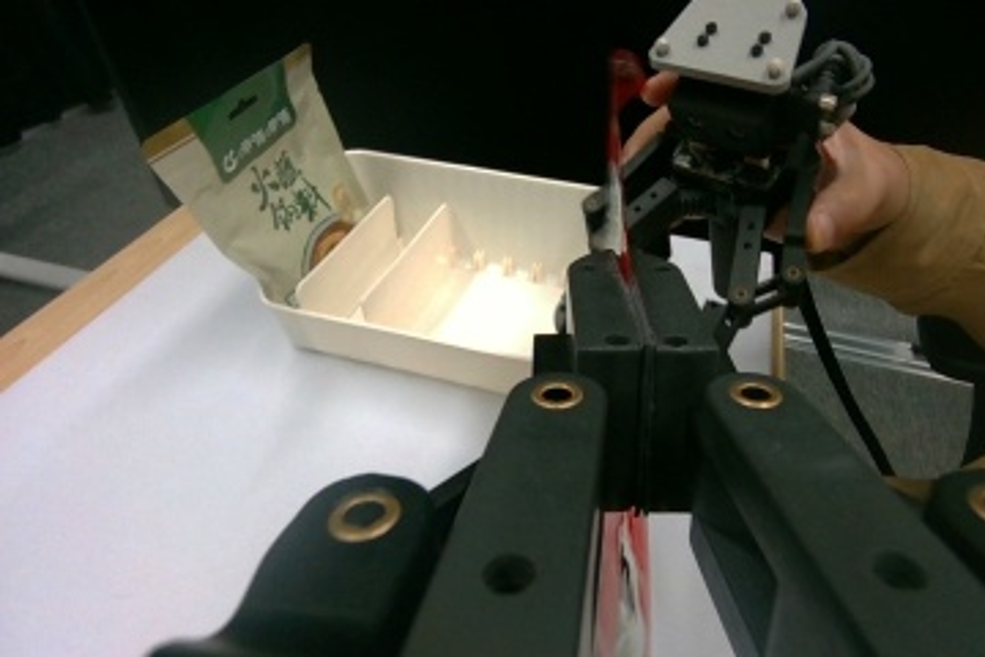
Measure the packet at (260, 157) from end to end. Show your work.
Actual span ~ 12.1 cm
Edges: (222, 93), (320, 258)
Span in pixels = sqrt((320 - 222)**2 + (258 - 93)**2) = 192 px
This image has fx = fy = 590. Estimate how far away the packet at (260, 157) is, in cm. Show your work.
Distance = focal length * actual span / span in pixels = 590 * 12.1 / 192 = 37.2 cm
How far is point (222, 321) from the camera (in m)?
0.453
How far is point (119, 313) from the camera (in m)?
0.454
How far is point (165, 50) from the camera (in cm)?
108.1
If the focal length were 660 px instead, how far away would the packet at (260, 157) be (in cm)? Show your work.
Distance = focal length * actual span / span in pixels = 660 * 12.1 / 192 = 41.6 cm
